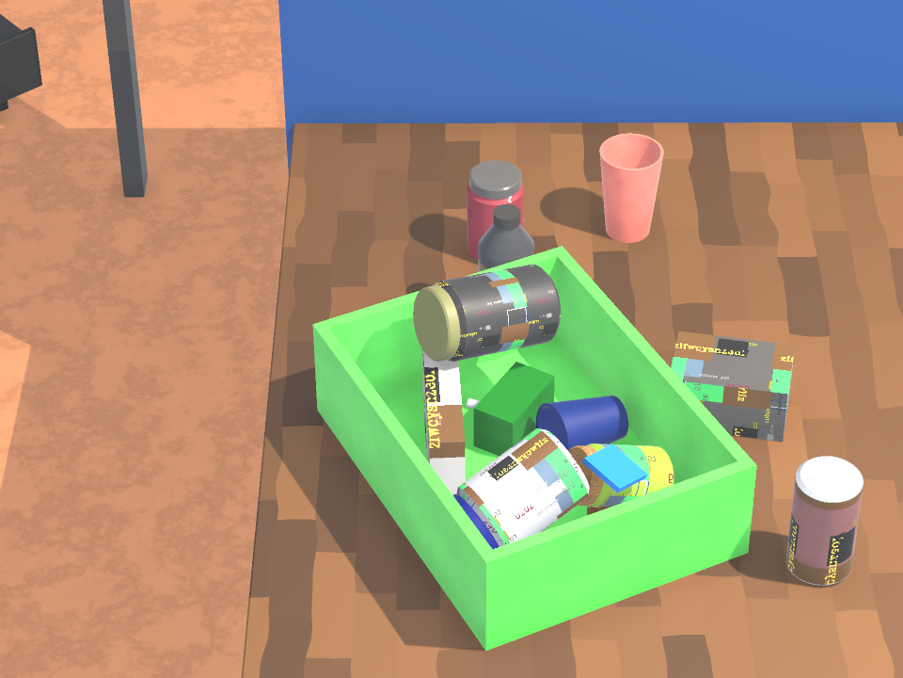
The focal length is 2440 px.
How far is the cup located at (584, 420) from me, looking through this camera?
Around 255 cm.
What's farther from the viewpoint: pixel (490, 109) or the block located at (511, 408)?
Pixel (490, 109).
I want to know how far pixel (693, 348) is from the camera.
Around 263 cm.
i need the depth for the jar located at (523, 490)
Around 239 cm.
